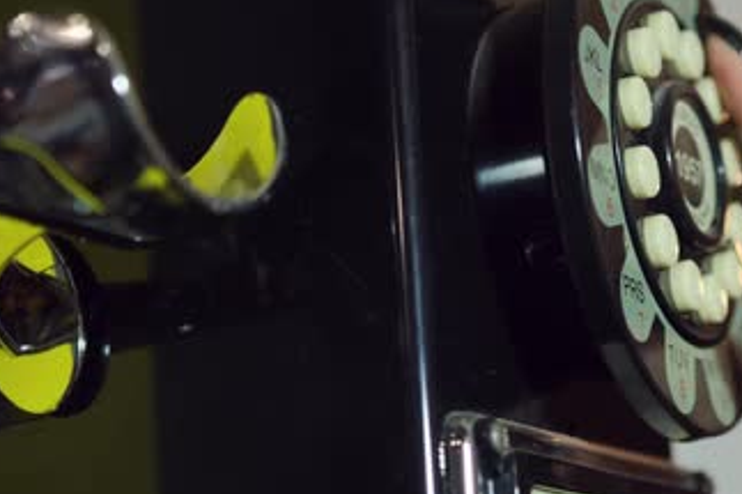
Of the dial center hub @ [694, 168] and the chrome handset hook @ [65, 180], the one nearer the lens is the chrome handset hook.
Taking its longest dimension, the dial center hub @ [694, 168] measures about three centimetres.
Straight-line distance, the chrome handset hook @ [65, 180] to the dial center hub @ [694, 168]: seventeen centimetres.
